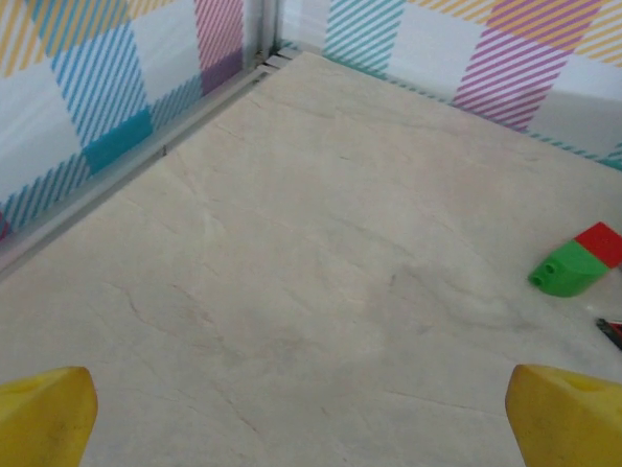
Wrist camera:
what's the real distance the point at (577, 83) to the point at (289, 426)
Roughly 0.429 m in a straight line.
what's the real distance the point at (469, 68) to the point at (332, 32)
Roughly 0.169 m in a straight line.
what's the real distance the point at (507, 114) to the point at (536, 305)
Roughly 0.257 m in a straight line.
Is the point at (507, 114) at less than 0.2 m from the camera? Return a boolean.
False
Please tell me the depth of the point at (469, 68) as seen from the camera.
It's roughly 0.458 m from the lens.
Please report the distance between the lens and the point at (577, 83).
The camera is 0.420 m from the point at (577, 83).
The point at (536, 305) — depth?
0.304 m or so.
